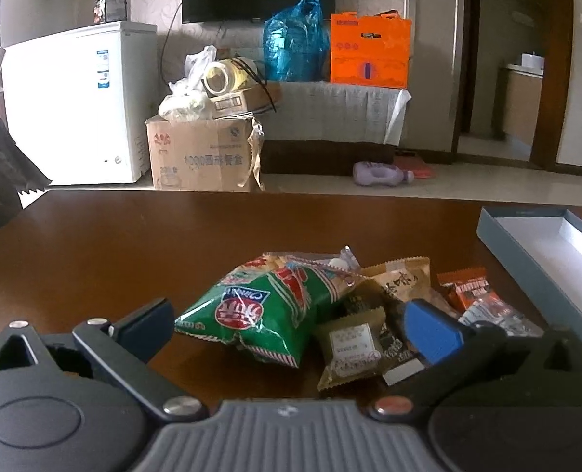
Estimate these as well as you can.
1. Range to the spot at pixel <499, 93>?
9.9ft
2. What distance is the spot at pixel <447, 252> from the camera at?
1.3ft
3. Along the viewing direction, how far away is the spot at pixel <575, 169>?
7.4ft
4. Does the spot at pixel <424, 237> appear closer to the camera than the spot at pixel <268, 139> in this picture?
yes
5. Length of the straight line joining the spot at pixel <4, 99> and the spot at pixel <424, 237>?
7.3ft
